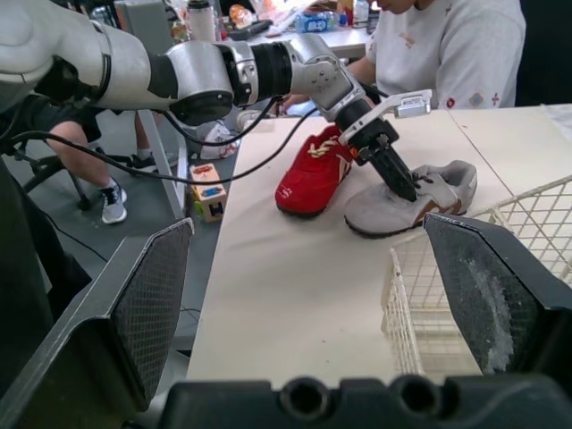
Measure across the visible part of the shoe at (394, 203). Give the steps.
Actual size ~ 16.2 cm
Endpoints: (345, 218), (476, 180)
Size in the image = sqrt((476 - 345)**2 + (218 - 180)**2) = 136 px
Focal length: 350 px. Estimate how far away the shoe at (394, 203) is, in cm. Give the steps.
Depth = focal length * actual size / size in the image = 350 * 16.2 / 136 = 41.7 cm
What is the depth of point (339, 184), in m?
0.508
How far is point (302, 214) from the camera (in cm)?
45.7
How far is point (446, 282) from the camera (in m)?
0.093
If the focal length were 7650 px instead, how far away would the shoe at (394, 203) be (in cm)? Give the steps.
Depth = focal length * actual size / size in the image = 7650 * 16.2 / 136 = 911.2 cm
